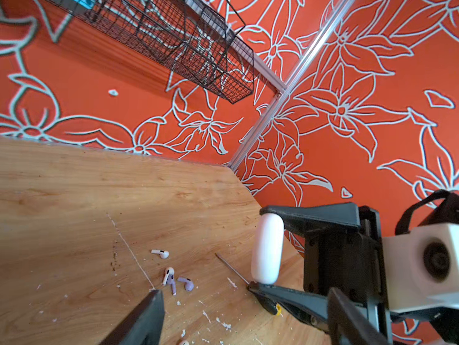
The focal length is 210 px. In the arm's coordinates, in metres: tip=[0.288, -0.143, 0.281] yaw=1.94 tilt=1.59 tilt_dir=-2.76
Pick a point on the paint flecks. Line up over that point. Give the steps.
Paint flecks: pixel (226, 326)
Where the gripper would land: below the picture
Offset right in the picture ≈ 0.147 m
Offset up in the picture ≈ 0.181 m
Picture right, in the arm's axes = (cos(yaw), sin(yaw)) = (cos(1.94), sin(1.94)) = (-0.361, 0.933)
Picture up, in the arm's axes = (-sin(yaw), cos(yaw)) = (-0.933, -0.361)
Move = offset right × picture right + offset up × picture up = 0.147 × (-0.361, 0.933) + 0.181 × (-0.933, -0.361) = (-0.222, 0.072) m
Goal = tip + move = (0.288, -0.143) + (-0.222, 0.072) = (0.066, -0.071) m
Length of the move = √((-0.222)² + 0.072²) = 0.233 m
Already lined up (within 0.02 m)? 0.233 ≥ 0.02, so no
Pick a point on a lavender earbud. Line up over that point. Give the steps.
Lavender earbud: pixel (188, 284)
Where the gripper would land: below the picture
Offset right in the picture ≈ 0.054 m
Offset up in the picture ≈ 0.216 m
Picture right, in the arm's axes = (cos(yaw), sin(yaw)) = (cos(1.94), sin(1.94)) = (-0.361, 0.933)
Picture up, in the arm's axes = (-sin(yaw), cos(yaw)) = (-0.933, -0.361)
Move = offset right × picture right + offset up × picture up = 0.054 × (-0.361, 0.933) + 0.216 × (-0.933, -0.361) = (-0.221, -0.028) m
Goal = tip + move = (0.288, -0.143) + (-0.221, -0.028) = (0.067, -0.171) m
Length of the move = √((-0.221)² + (-0.028)²) = 0.223 m
Already lined up (within 0.02 m)? 0.223 ≥ 0.02, so no
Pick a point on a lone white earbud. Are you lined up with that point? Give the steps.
Lone white earbud: pixel (162, 253)
Where the gripper would land: below the picture
Offset right in the picture ≈ -0.013 m
Offset up in the picture ≈ 0.249 m
Picture right, in the arm's axes = (cos(yaw), sin(yaw)) = (cos(1.94), sin(1.94)) = (-0.361, 0.933)
Picture up, in the arm's axes = (-sin(yaw), cos(yaw)) = (-0.933, -0.361)
Move = offset right × picture right + offset up × picture up = -0.013 × (-0.361, 0.933) + 0.249 × (-0.933, -0.361) = (-0.228, -0.102) m
Goal = tip + move = (0.288, -0.143) + (-0.228, -0.102) = (0.060, -0.245) m
Length of the move = √((-0.228)² + (-0.102)²) = 0.250 m
Lined up (within 0.02 m)? 0.250 ≥ 0.02, so no
